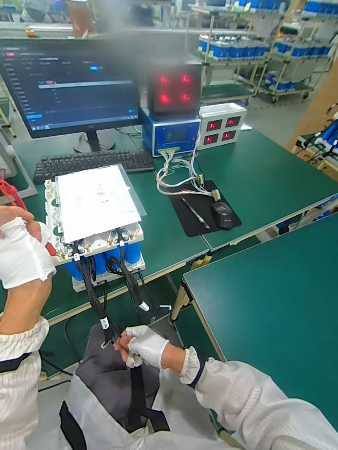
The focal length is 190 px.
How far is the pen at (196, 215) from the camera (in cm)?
63.7
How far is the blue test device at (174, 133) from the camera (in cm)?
81.6
